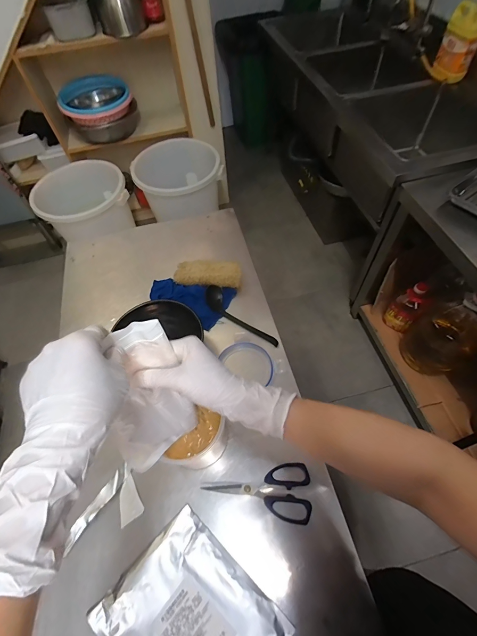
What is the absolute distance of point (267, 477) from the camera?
1.758 feet

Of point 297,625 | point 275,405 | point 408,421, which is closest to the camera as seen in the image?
point 275,405

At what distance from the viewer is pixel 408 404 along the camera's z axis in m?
1.35

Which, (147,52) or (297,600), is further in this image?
(147,52)

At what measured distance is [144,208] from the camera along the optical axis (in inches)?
85.31

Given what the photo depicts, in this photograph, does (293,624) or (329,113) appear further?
(329,113)

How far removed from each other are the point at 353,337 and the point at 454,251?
2.600 feet

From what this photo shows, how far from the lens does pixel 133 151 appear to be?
2.07 metres

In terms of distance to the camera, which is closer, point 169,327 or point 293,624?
point 293,624

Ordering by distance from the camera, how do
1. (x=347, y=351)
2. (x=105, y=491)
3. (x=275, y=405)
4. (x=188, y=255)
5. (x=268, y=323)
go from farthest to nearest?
(x=347, y=351) > (x=188, y=255) > (x=268, y=323) > (x=105, y=491) > (x=275, y=405)

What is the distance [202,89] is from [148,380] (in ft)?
6.13

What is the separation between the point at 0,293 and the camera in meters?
1.75

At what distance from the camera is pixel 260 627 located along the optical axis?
436 millimetres

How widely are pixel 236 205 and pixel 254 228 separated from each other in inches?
9.63

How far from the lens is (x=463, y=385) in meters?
1.24

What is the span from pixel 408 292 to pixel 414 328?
0.577ft

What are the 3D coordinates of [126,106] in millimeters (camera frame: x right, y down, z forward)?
(-641, -1216, 1737)

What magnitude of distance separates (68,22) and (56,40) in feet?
0.32

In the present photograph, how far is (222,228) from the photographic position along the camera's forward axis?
0.88 metres

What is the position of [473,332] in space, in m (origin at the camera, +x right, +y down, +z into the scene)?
(0.863, 0.054, 1.112)

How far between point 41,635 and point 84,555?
107 millimetres

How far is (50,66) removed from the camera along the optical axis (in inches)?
63.99

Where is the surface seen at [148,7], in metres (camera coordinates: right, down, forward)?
(-0.425, -1.471, 1.432)
